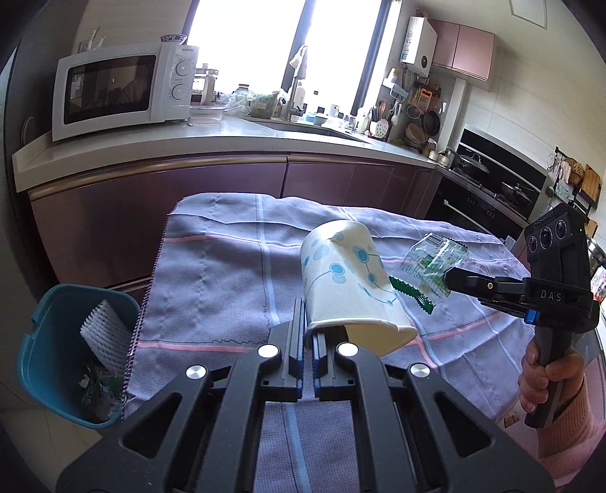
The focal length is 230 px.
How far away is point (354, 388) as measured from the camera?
0.208 ft

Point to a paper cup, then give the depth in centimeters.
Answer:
(342, 280), 11.3 centimeters

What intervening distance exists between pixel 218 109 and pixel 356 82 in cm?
135.3

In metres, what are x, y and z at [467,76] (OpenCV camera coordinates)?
(1.414, -1.472, 1.259)

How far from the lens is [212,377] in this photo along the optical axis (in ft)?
0.217

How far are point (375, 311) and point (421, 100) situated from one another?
232.9 cm

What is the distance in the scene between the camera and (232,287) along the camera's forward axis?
0.743 feet

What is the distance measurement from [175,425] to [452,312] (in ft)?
1.152

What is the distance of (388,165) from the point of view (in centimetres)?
104.4

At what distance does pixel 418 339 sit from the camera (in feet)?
0.750

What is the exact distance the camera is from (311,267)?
12.6 centimetres

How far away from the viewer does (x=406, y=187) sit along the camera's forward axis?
4.446 ft

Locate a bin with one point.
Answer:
(56, 341)

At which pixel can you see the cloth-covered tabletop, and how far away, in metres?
(211, 273), 0.233 metres

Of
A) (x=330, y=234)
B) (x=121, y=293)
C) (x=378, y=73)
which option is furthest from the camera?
(x=378, y=73)

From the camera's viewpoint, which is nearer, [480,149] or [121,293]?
[121,293]

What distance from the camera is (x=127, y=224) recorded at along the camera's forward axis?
16.49 inches

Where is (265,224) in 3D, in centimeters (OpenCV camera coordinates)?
(-5.7, -2.8, 32.4)

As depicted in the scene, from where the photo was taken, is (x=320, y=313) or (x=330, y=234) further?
(x=330, y=234)

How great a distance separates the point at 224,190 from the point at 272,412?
0.528 m
